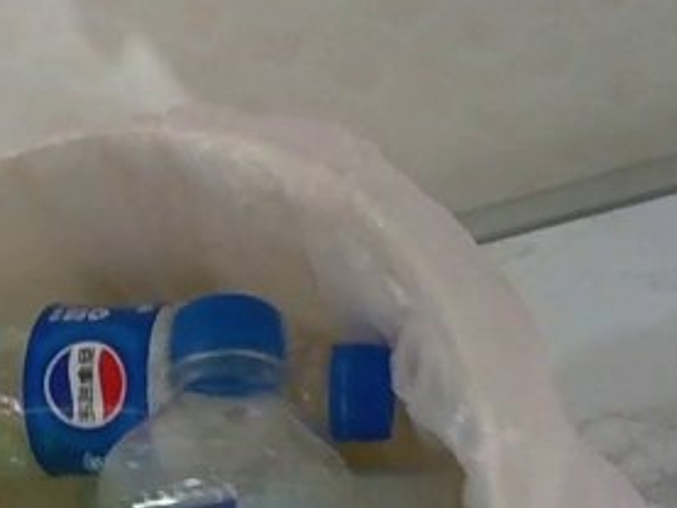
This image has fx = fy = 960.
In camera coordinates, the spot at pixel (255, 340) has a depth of 0.26 metres.
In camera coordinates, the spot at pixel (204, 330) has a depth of 0.26 metres.
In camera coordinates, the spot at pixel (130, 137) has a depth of 0.28 metres.
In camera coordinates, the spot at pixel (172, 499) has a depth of 0.22 metres.
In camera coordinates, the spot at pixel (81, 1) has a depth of 0.47 metres.
